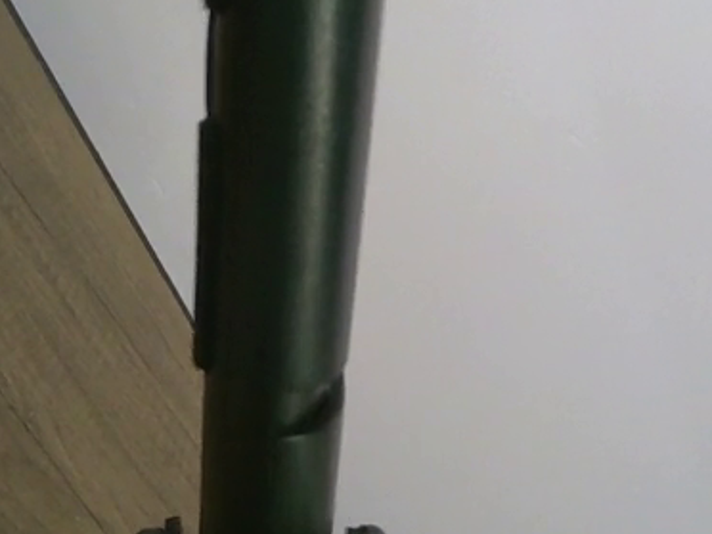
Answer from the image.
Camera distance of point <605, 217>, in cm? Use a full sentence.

The camera is separated from point <605, 217> by 46.3 cm.

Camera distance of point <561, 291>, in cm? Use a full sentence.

The camera is separated from point <561, 291> by 48.7 cm.

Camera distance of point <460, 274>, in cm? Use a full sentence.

The camera is separated from point <460, 274> by 48.5 cm.

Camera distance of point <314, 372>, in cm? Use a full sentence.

The camera is separated from point <314, 372> by 7.0 cm.

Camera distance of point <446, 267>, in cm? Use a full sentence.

The camera is separated from point <446, 267> by 48.3 cm.

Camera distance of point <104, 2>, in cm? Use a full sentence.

The camera is separated from point <104, 2> by 42.2 cm.

